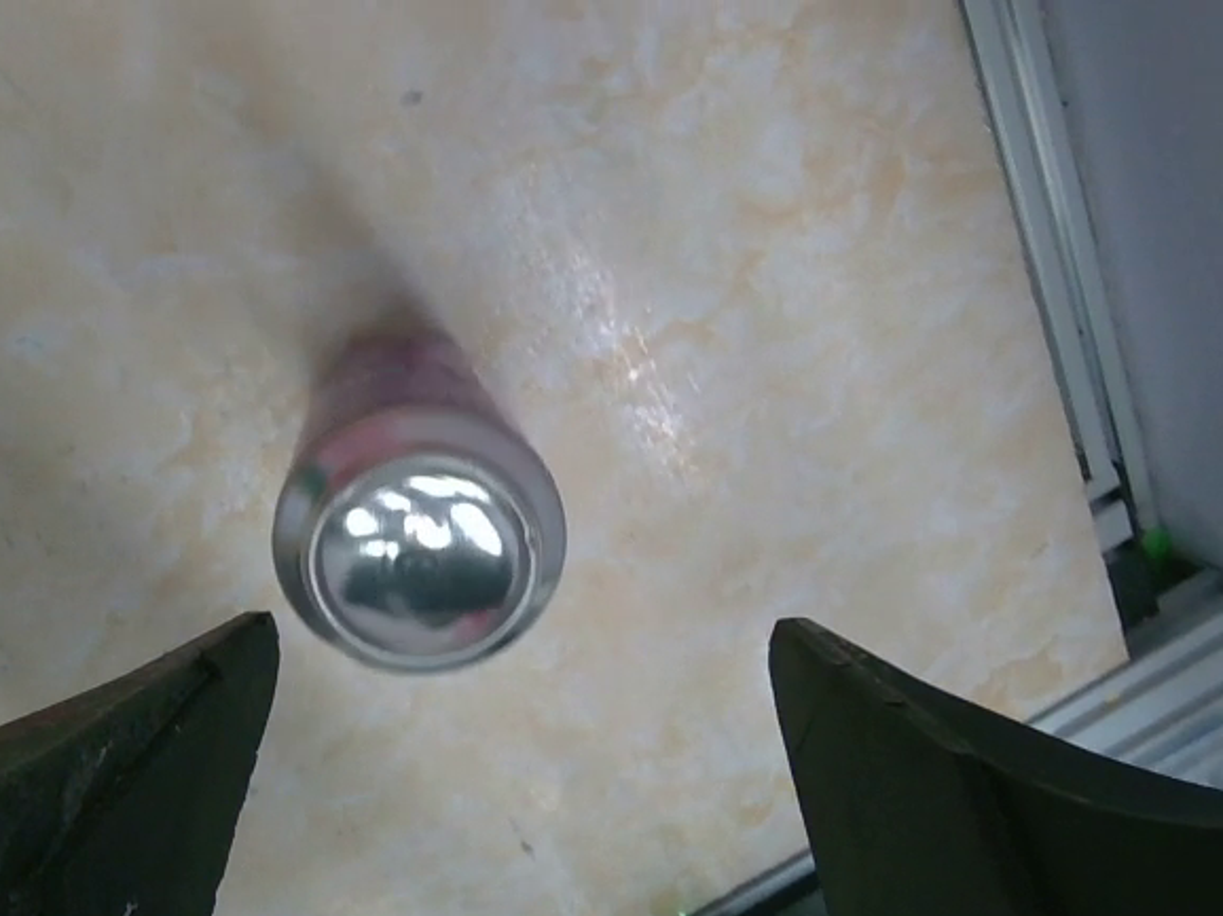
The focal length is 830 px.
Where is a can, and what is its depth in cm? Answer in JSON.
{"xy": [422, 513], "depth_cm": 17.0}
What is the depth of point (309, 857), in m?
0.34
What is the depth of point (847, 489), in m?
0.33
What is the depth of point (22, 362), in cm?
25.3
